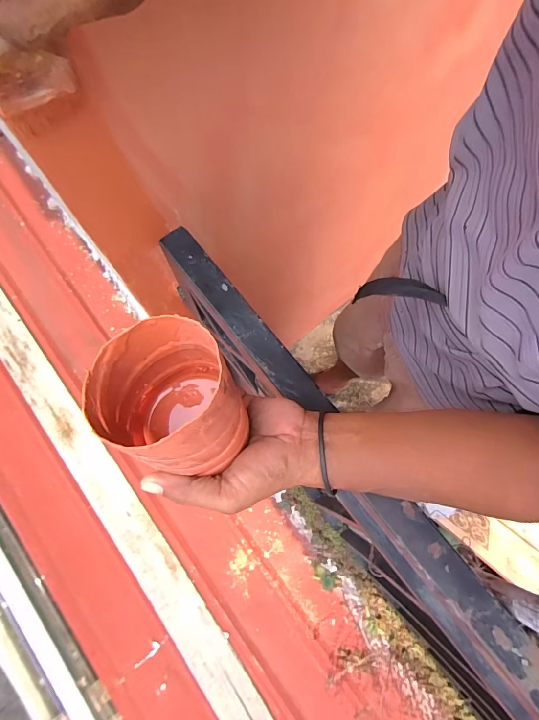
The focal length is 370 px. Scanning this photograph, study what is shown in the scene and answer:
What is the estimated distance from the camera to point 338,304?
137.2cm

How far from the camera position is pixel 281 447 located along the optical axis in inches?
11.52

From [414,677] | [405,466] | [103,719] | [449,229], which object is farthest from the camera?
[103,719]

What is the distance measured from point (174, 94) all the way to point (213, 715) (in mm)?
2071

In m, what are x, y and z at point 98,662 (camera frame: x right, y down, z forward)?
(-0.712, 1.257, 1.536)

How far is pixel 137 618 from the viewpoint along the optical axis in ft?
5.33

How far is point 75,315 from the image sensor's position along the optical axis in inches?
76.58

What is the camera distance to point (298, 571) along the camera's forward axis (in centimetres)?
162.7

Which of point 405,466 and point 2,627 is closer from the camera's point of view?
point 405,466

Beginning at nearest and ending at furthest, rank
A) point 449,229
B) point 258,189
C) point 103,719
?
point 449,229 → point 258,189 → point 103,719

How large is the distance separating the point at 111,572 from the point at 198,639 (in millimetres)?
512

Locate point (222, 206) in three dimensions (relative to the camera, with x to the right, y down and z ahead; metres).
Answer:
(-0.071, -0.230, 0.554)

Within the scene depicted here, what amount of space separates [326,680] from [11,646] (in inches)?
52.25

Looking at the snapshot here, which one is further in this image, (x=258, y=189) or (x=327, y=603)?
(x=327, y=603)

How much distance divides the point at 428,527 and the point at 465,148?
34.5cm

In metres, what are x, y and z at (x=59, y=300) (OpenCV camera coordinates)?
(-1.097, -0.314, 1.936)

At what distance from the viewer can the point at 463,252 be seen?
0.34 metres

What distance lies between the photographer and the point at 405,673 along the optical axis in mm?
1044

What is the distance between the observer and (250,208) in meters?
0.61

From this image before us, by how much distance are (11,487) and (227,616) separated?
3.788 ft

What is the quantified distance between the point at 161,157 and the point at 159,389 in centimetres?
28.8

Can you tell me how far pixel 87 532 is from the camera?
5.847ft

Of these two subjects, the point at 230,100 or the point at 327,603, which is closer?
the point at 230,100
